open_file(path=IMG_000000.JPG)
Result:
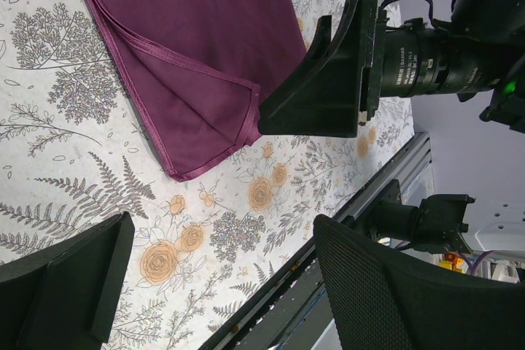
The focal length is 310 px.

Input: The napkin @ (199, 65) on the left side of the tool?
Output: Yes
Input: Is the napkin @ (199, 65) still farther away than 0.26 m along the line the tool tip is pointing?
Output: No
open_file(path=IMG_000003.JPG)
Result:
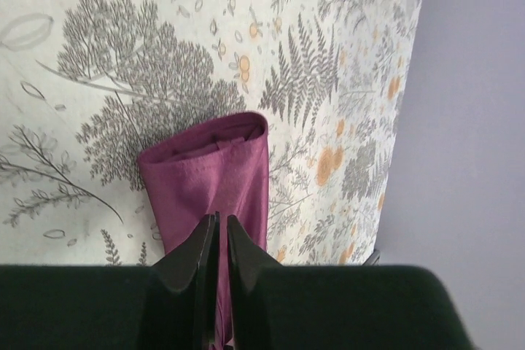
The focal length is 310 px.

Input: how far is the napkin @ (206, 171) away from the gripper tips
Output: Roughly 0.024 m
